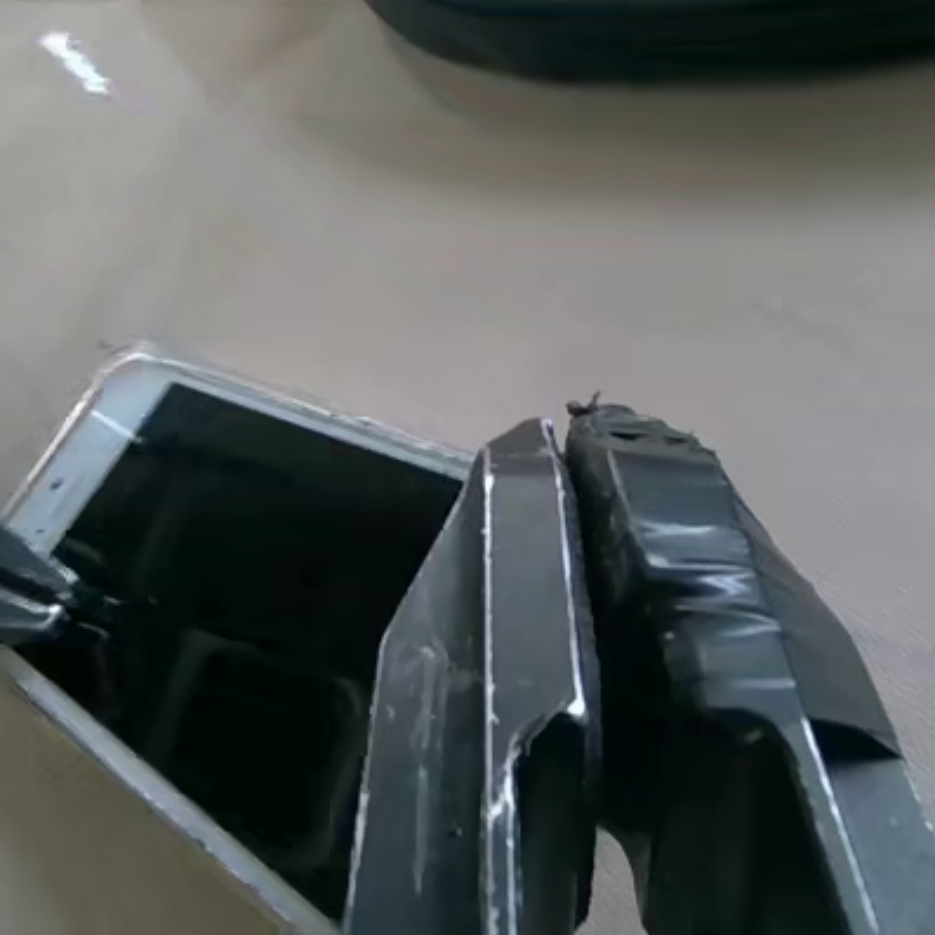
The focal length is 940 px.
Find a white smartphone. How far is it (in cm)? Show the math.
Pixel: (300, 514)
Endpoints: (149, 803), (266, 388)
Apparent size = √((266 - 149)² + (803 - 388)²) = 431 px
Physical size ≈ 6.6 cm
Depth = focal length · physical size / apparent size = 940 · 6.6 / 431 = 14.4 cm
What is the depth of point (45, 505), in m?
0.166
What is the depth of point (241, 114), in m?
0.216
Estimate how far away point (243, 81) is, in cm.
22.3
